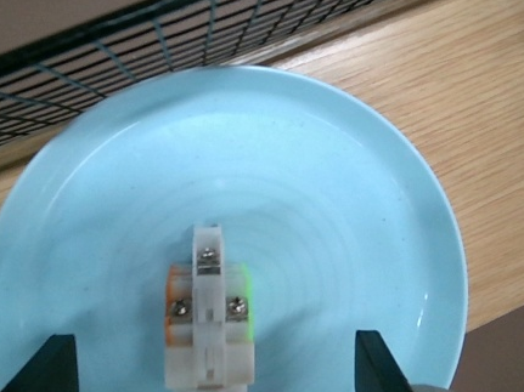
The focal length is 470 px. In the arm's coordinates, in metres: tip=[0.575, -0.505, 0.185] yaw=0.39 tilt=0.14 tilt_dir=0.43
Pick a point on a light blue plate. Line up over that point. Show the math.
Light blue plate: at (324, 199)
Going straight down, the gripper lands at: (218, 343)
Offset right in the image ≈ 0.047 m
Offset up in the image ≈ 0.044 m
Image right, in the arm's axes = (cos(yaw), sin(yaw)) = (cos(0.39), sin(0.39)) = (0.925, 0.380)
Image up, in the arm's axes = (-sin(yaw), cos(yaw)) = (-0.380, 0.925)
Move = offset right * image right + offset up * image up = 0.047 * (0.925, 0.380) + 0.044 * (-0.380, 0.925) = (0.027, 0.059) m
Goal = tip + move = (0.575, -0.505) + (0.027, 0.059) = (0.602, -0.446) m
Distance to move = sqrt(0.027^2 + 0.059^2) = 0.065 m
Lined up before moving (within 0.02 m)? 0.065 >= 0.02, so no
